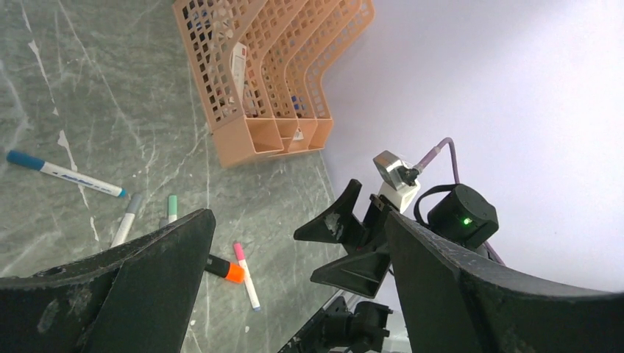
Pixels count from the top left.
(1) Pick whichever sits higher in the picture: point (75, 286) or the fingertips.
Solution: The fingertips.
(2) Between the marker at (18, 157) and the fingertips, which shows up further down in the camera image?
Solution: The fingertips.
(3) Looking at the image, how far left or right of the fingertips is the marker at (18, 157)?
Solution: Left: 0.312 m.
